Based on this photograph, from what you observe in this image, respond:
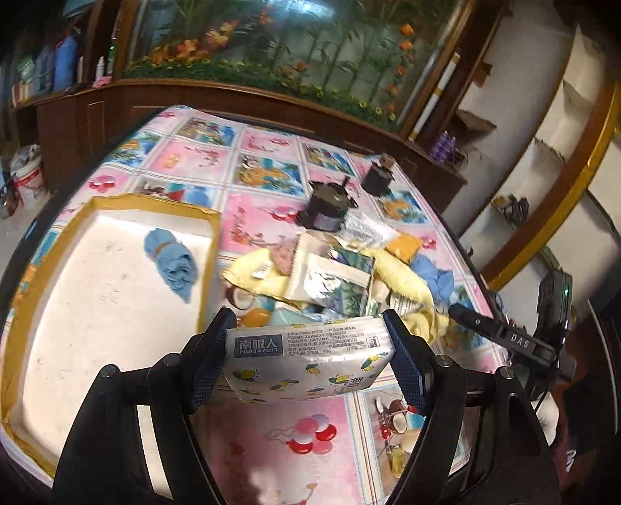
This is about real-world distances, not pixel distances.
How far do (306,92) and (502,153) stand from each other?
1.368 metres

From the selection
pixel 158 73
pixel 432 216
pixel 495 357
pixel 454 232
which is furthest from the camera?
pixel 454 232

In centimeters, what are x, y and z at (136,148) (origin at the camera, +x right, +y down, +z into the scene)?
(-31.4, -19.4, 32.4)

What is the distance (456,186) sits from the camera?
1.473m

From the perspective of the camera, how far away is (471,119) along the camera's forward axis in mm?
1187

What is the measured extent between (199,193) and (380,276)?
27.8cm

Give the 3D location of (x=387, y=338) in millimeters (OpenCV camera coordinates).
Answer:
(34, 36, 94)

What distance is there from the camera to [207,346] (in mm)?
80

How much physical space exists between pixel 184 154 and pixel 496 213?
1522mm

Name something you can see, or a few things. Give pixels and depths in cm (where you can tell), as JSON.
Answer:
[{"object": "yellow towel", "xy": [403, 280], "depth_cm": 26.5}, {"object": "yellow-rimmed white tray", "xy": [97, 202]}, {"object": "rolled blue cloth", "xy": [172, 260], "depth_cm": 19.6}]

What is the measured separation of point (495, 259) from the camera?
3.575 feet

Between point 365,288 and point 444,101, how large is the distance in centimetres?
170.9

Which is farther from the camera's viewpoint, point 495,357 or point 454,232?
point 454,232

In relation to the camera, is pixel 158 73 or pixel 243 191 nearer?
pixel 243 191

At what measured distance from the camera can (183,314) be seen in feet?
0.658

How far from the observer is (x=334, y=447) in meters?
0.162

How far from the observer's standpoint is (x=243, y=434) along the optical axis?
0.149 meters

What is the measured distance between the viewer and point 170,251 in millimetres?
201
